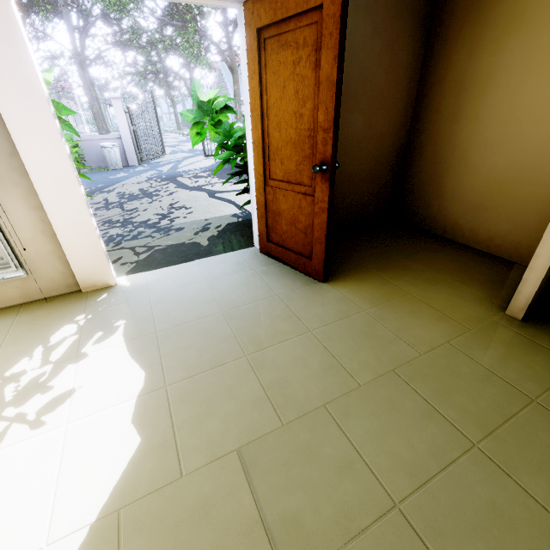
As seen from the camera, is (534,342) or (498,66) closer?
(534,342)

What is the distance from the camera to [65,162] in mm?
2070

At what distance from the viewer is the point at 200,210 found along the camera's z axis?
5.86 m

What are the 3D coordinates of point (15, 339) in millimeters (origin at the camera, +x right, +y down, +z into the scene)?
(-1887, 471, 1996)

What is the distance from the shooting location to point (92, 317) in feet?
7.20

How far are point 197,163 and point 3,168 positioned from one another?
10.7m

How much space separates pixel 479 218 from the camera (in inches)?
117

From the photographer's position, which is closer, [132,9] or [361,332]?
[361,332]

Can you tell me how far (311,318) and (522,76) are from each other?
9.14 feet

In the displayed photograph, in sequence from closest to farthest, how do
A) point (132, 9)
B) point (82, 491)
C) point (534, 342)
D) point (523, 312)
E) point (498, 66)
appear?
point (82, 491) → point (534, 342) → point (523, 312) → point (498, 66) → point (132, 9)

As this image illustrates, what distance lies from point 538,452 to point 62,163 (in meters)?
3.33

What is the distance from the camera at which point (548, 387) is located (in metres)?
1.53

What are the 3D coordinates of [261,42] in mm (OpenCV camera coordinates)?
(-103, -1801, 2131)

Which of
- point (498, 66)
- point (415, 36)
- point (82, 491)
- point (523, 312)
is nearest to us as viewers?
point (82, 491)

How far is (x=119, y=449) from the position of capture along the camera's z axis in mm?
1311

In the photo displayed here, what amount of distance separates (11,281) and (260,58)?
8.96ft

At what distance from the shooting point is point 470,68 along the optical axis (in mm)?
2701

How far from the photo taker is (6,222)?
2.10 m

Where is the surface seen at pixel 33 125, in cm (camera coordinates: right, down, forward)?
(-167, -104, 191)

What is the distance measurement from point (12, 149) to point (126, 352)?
1.65 meters

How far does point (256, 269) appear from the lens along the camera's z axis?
2.80 m

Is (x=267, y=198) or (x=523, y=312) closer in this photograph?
(x=523, y=312)

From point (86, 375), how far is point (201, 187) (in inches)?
269
